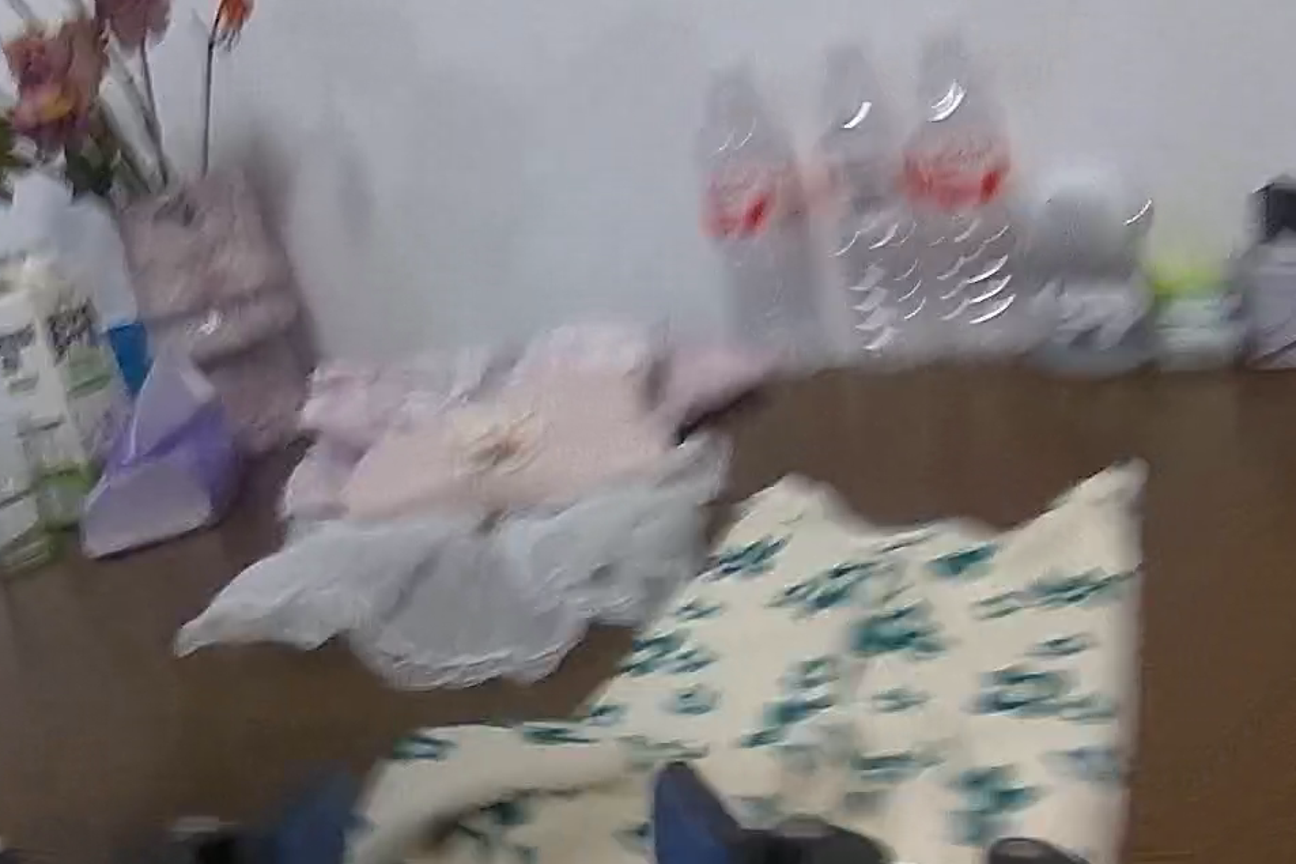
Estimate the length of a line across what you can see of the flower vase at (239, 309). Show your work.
True size ≈ 12.9 cm
Edge pixels: (149, 340), (295, 291)
Size in pixels = √((295 - 149)² + (340 - 291)²) = 154 px
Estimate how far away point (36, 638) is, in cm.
56.9
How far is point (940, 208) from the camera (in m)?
0.57
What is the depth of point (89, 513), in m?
0.66
